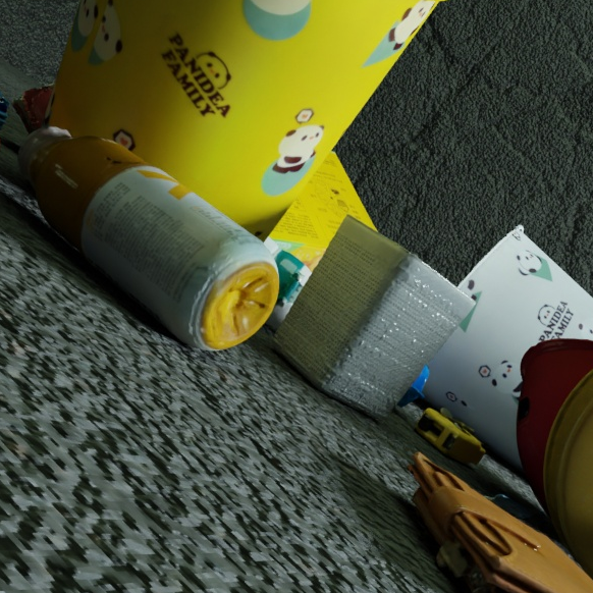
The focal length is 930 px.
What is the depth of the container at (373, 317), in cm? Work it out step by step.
Opposite edges: (412, 253), (320, 390)
True size ~ 12.1 cm
Size in the image = sqrt((412 - 320)**2 + (390 - 253)**2) = 165 px
Distance from the camera = focal length * true size / size in the image = 930 * 12.1 / 165 = 68.2 cm
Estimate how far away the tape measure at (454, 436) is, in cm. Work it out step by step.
Opposite edges: (419, 418), (481, 459)
True size ~ 6.3 cm
Size in the image = sqrt((481 - 419)**2 + (459 - 418)**2) = 74 px
Distance from the camera = focal length * true size / size in the image = 930 * 6.3 / 74 = 79.2 cm
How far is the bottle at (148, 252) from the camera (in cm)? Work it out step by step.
Opposite edges: (28, 136), (262, 325)
True size ~ 17.1 cm
Size in the image = sqrt((262 - 28)**2 + (325 - 136)**2) = 301 px
Distance from the camera = focal length * true size / size in the image = 930 * 17.1 / 301 = 52.8 cm
